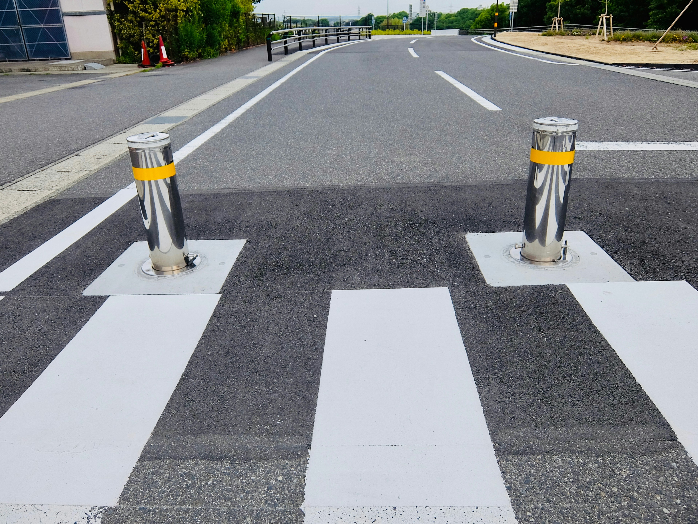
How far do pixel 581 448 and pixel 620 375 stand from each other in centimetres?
60

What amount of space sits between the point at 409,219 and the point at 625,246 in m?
1.65

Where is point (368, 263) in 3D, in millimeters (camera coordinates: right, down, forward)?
(138, 12, 3770)

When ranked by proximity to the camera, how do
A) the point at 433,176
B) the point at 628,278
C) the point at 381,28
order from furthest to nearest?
1. the point at 381,28
2. the point at 433,176
3. the point at 628,278

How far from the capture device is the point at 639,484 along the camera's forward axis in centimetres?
195

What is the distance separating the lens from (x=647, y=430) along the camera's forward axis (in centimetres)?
221

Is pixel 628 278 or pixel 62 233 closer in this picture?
pixel 628 278

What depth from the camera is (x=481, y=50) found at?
22.7 meters

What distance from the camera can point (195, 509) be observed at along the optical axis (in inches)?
75.9

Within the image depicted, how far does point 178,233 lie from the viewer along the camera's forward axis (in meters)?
3.63

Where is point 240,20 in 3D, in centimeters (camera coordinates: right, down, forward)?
(-524, -1171, 2588)

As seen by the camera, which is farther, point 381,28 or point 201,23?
point 381,28

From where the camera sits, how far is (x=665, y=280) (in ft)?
11.1

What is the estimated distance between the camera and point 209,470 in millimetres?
2078

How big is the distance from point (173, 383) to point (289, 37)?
25.7m

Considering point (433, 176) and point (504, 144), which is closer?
point (433, 176)

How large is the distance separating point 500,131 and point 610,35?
2542 centimetres

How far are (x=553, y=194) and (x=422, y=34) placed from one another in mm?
58388

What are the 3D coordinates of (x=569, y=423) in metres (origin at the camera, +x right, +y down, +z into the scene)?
(0.93, 0.68, 2.25)

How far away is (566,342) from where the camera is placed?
2.80m

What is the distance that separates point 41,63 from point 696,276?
21.4m

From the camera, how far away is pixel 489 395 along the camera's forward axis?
8.00 ft

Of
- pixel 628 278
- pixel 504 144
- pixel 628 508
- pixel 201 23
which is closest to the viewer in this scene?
pixel 628 508
